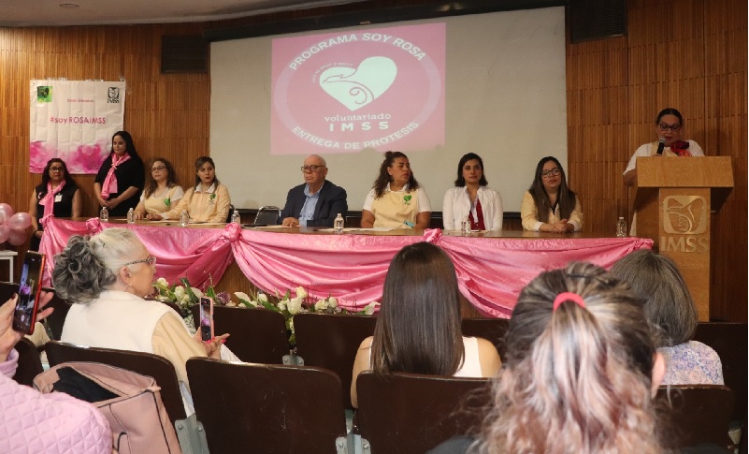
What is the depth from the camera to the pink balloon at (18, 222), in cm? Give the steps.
Opposite edges: (8, 221), (31, 221)
True span across the line of sight ~ 22.8 cm
Apparent span = 31 - 8 = 23 px
Focal length ~ 760 px
Distance from the camera = focal length * true span / apparent span = 760 * 22.8 / 23 = 753.4 cm
